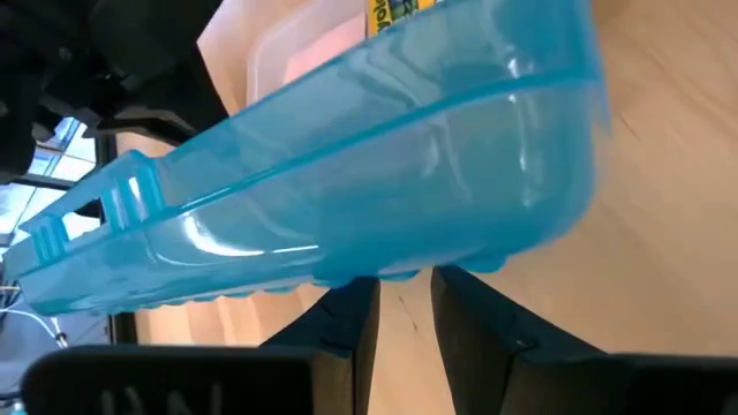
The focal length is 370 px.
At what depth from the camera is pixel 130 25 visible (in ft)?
0.47

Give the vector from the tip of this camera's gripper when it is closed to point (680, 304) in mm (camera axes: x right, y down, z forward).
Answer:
(112, 18, 36)

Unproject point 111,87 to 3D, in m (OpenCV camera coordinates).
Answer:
(-0.140, -0.067, 0.198)

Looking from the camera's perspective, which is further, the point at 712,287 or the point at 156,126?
the point at 156,126

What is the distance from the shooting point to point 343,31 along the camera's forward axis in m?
0.28

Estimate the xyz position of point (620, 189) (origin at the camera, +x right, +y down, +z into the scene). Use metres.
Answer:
(0.110, -0.010, 0.163)

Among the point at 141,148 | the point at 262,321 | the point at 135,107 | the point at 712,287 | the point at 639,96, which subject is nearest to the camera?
the point at 712,287

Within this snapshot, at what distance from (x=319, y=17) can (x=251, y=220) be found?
262 millimetres

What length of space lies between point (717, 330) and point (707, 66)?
0.347 ft

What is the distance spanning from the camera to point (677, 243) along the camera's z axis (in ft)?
0.49

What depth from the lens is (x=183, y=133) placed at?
0.24 meters

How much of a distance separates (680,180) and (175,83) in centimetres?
24.6

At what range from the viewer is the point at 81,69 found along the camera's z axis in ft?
0.58

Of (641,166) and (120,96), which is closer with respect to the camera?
(641,166)

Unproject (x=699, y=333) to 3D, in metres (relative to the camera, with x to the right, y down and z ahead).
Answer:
(0.125, 0.047, 0.141)

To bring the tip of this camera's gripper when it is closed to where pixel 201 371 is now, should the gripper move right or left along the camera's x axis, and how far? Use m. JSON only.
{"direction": "left", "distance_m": 0.026}

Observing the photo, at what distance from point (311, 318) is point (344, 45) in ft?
0.83

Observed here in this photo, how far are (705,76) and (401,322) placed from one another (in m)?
0.18

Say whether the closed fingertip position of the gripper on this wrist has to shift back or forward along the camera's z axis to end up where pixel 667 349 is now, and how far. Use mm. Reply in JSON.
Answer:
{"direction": "forward", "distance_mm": 37}

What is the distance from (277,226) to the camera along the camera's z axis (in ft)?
0.32

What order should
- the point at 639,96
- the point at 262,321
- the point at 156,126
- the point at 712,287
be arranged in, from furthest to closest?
the point at 262,321, the point at 156,126, the point at 639,96, the point at 712,287

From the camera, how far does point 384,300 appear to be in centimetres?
22.2

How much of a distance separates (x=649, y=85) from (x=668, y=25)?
0.03 m

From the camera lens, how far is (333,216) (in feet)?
0.30

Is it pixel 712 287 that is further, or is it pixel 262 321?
pixel 262 321

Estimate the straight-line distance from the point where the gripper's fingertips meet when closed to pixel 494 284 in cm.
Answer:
9.6

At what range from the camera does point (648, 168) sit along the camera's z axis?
0.520ft
